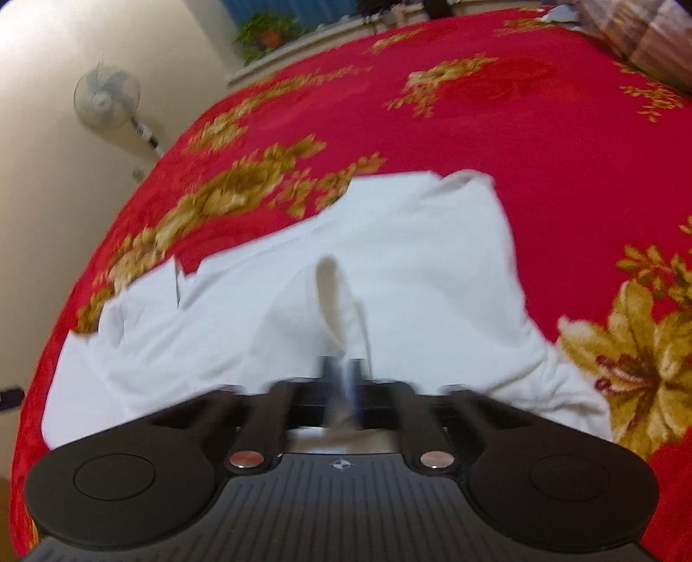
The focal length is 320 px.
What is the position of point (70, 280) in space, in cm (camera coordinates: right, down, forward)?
(-139.0, -4.4, 122.4)

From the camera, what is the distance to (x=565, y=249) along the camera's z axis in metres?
0.194

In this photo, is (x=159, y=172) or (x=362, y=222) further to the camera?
(x=159, y=172)

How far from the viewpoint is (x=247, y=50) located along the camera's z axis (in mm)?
1653

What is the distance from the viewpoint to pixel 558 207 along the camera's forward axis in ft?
0.713

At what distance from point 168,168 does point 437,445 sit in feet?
3.185

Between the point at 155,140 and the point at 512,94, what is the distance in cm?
209.3

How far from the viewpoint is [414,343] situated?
0.576 feet

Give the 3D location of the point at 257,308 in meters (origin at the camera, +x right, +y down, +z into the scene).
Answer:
(-0.067, 0.015, 0.251)

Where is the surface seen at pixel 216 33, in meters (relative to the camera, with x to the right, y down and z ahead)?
(-0.785, -1.591, 1.432)

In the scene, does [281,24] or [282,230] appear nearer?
[282,230]

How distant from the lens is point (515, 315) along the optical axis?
0.519 ft

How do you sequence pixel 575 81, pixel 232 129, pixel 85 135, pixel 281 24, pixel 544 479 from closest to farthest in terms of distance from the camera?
pixel 544 479 → pixel 575 81 → pixel 232 129 → pixel 85 135 → pixel 281 24

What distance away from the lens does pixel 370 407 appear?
9.1 centimetres

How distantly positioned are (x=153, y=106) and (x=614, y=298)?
2.251m

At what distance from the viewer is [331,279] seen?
17.1 centimetres

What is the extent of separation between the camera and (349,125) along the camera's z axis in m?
0.454

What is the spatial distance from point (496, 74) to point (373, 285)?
0.500m

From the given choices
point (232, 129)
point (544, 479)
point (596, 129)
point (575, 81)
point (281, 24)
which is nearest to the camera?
point (544, 479)

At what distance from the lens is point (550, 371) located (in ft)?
0.444

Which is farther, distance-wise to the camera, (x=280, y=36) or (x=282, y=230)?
(x=280, y=36)

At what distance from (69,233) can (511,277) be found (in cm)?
189.5

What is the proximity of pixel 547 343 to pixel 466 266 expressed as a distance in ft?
0.221
